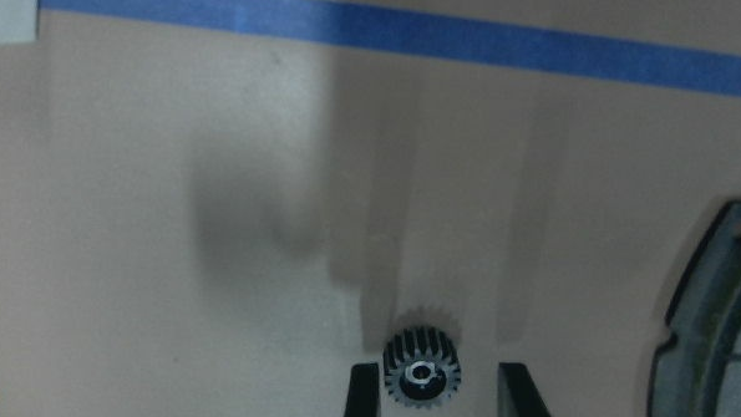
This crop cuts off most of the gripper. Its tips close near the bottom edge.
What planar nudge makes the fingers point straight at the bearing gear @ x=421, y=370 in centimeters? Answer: Slide 0.4cm left and 0.6cm up.
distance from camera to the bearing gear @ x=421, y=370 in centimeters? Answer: The bearing gear @ x=421, y=370 sits about 16.5cm away.
